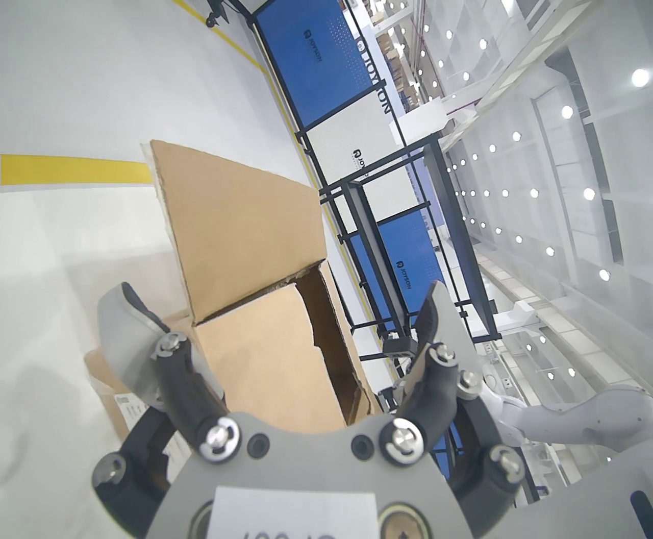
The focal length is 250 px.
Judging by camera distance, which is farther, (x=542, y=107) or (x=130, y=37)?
(x=542, y=107)

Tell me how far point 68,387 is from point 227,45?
9.817ft

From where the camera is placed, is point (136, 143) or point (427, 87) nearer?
point (136, 143)

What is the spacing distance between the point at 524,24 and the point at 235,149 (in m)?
4.850

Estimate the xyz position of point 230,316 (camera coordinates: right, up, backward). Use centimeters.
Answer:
(-6.2, -3.2, -18.4)

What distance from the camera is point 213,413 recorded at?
6.4 cm

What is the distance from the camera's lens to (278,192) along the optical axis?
0.905 ft

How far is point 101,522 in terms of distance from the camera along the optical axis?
18.5 centimetres

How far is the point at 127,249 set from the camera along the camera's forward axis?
289mm

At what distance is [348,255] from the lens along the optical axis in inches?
131.40

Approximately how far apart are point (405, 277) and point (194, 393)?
3.263 metres

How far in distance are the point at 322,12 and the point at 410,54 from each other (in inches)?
156.11

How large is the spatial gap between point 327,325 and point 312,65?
10.925 feet

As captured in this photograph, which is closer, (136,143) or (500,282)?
(136,143)

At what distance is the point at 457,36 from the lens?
4.476m

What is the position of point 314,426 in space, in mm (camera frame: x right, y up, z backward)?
(2, -142, -225)

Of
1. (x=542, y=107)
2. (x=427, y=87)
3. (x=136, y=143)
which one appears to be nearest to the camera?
(x=136, y=143)

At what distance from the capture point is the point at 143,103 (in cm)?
115.1

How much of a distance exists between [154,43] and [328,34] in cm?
207.4

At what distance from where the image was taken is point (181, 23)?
5.305 ft

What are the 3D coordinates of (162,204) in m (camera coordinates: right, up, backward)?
(-0.092, 0.043, -0.148)

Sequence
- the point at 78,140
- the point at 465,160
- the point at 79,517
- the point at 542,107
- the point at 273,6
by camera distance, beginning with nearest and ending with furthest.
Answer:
the point at 79,517 → the point at 78,140 → the point at 273,6 → the point at 542,107 → the point at 465,160

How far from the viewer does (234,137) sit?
179.5cm
